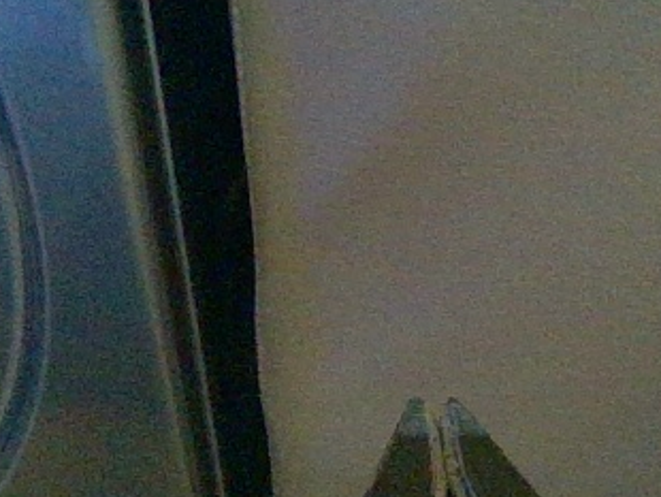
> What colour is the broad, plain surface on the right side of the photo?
It is a dull beige or greyish tan.
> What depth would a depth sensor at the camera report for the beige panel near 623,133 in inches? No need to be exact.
11 inches.
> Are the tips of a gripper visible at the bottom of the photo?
Yes, they are.
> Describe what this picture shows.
A grainy, dim view shows two gripper tips in front of a plain beige surface, with a black strip and a shiny bluish-grey surface with a curved rim to the left.
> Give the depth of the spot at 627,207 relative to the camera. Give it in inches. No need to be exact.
12 inches.
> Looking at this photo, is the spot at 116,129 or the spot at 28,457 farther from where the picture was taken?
The spot at 28,457.
